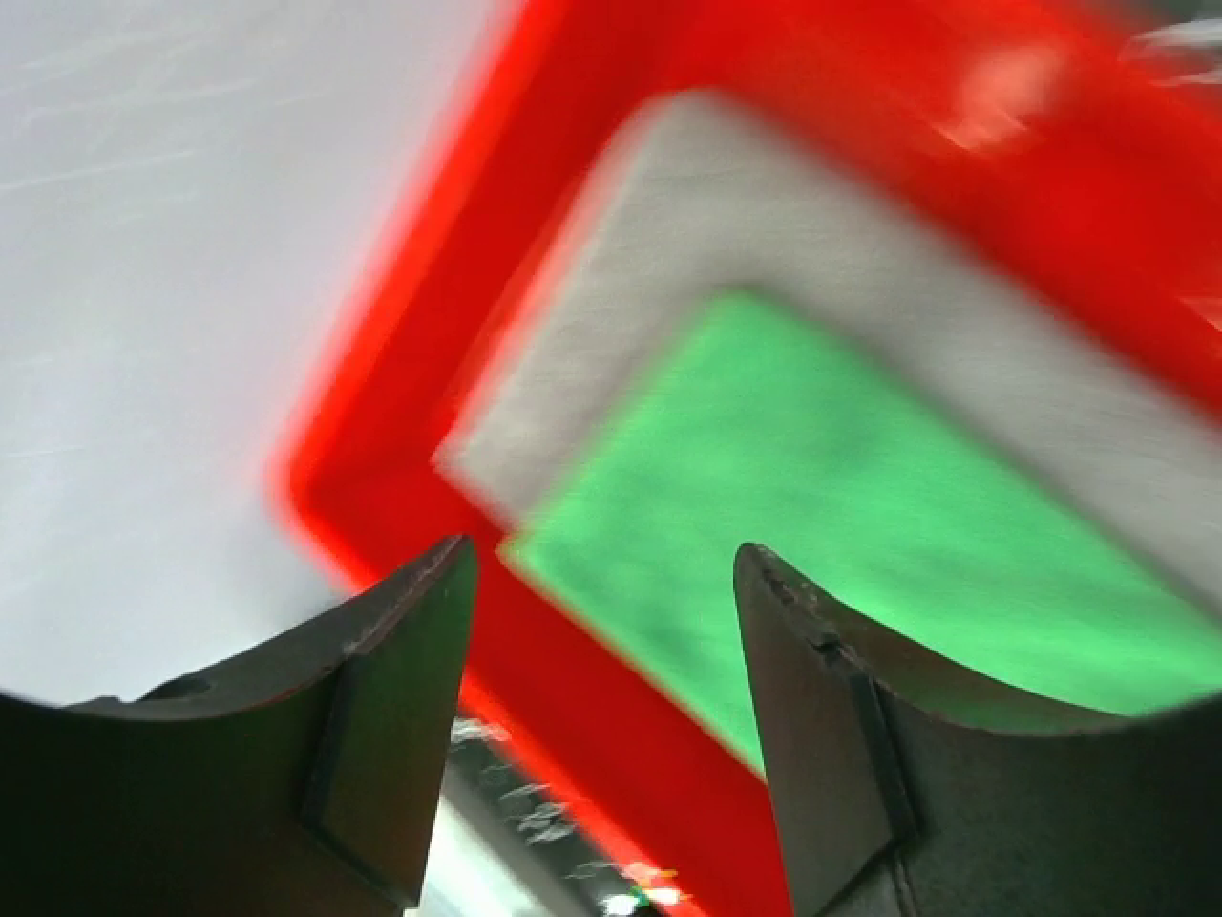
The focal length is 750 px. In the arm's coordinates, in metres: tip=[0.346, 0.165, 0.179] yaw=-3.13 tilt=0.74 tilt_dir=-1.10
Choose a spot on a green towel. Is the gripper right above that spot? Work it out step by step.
Green towel: at (770, 438)
Where the gripper would land: (745, 445)
Error right in the picture ≈ 0.008 m
Error up in the picture ≈ 0.003 m
Picture right, in the arm's axes = (cos(yaw), sin(yaw)) = (cos(-3.13), sin(-3.13)) = (-1.000, -0.012)
Picture up, in the arm's axes = (-sin(yaw), cos(yaw)) = (0.012, -1.000)
Move = error right × picture right + error up × picture up = 0.008 × (-1.000, -0.012) + 0.003 × (0.012, -1.000) = (-0.008, -0.003) m
Goal = tip + move = (0.346, 0.165) + (-0.008, -0.003) = (0.338, 0.162) m
Length of the move = √((-0.008)² + (-0.003)²) = 0.009 m
Lined up (within 0.02 m)? 0.009 < 0.02, so yes
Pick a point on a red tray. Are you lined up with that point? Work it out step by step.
Red tray: at (1003, 113)
Where the gripper would land: (745, 445)
Error right in the picture ≈ 0.073 m
Error up in the picture ≈ 0.110 m
Picture right, in the arm's axes = (cos(yaw), sin(yaw)) = (cos(-3.13), sin(-3.13)) = (-1.000, -0.012)
Picture up, in the arm's axes = (-sin(yaw), cos(yaw)) = (0.012, -1.000)
Move = error right × picture right + error up × picture up = 0.073 × (-1.000, -0.012) + 0.110 × (0.012, -1.000) = (-0.072, -0.111) m
Goal = tip + move = (0.346, 0.165) + (-0.072, -0.111) = (0.274, 0.054) m
Length of the move = √((-0.072)² + (-0.111)²) = 0.132 m
Lined up (within 0.02 m)? 0.132 ≥ 0.02, so no
